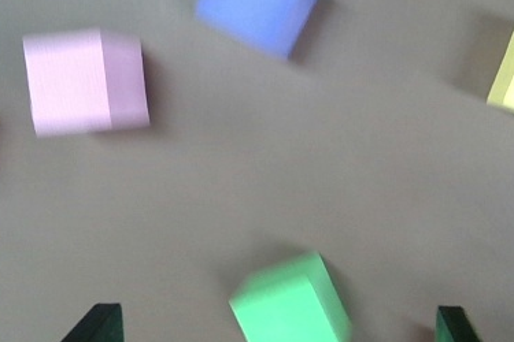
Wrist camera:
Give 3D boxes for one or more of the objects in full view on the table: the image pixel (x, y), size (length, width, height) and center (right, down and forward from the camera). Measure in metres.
pink cube: [84, 81], [0.099, 0.082, 0.062], [-0.140, -0.071, 0.419] m

